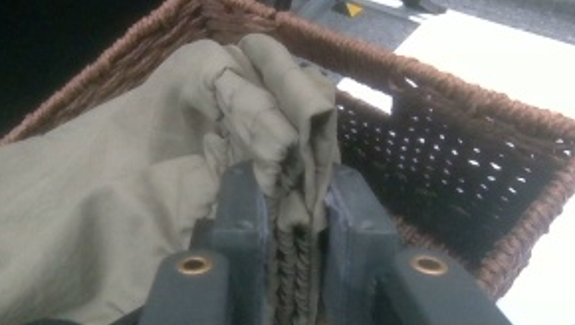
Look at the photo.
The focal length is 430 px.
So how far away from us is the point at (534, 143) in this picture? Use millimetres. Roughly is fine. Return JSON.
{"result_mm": 187}

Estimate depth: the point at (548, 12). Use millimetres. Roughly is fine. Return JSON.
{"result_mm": 1235}

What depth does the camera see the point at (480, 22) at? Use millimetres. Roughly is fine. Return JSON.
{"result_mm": 403}

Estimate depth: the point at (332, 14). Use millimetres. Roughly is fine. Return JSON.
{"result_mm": 1422}

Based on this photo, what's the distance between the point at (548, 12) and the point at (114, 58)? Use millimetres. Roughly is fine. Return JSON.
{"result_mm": 1302}

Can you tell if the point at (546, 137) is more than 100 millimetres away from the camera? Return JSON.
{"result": true}

